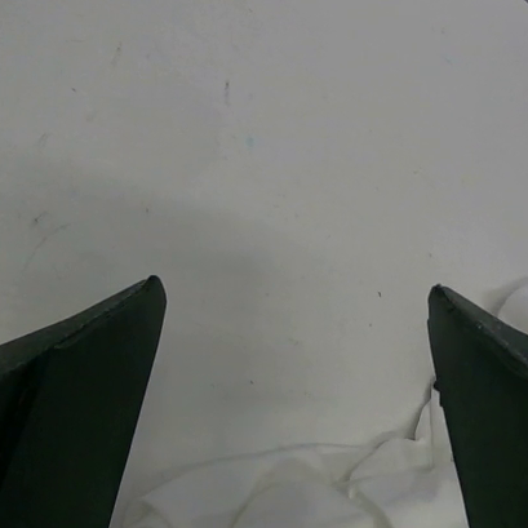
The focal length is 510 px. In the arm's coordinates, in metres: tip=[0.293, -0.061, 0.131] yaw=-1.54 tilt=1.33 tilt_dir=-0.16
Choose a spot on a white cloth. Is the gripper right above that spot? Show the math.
White cloth: pixel (391, 489)
Spot straight below the gripper: (152, 347)
Offset right in the image ~ 0.150 m
Offset up in the image ~ -0.068 m
Image right, in the arm's axes = (cos(yaw), sin(yaw)) = (cos(-1.54), sin(-1.54)) = (0.031, -1.000)
Image up, in the arm's axes = (-sin(yaw), cos(yaw)) = (1.000, 0.031)
Move = offset right * image right + offset up * image up = 0.150 * (0.031, -1.000) + (-0.068) * (1.000, 0.031) = (-0.063, -0.152) m
Target = tip + move = (0.293, -0.061) + (-0.063, -0.152) = (0.230, -0.213) m
Distance to move = sqrt((-0.063)**2 + (-0.152)**2) = 0.165 m
Lined up (within 0.02 m)? 0.165 >= 0.02, so no
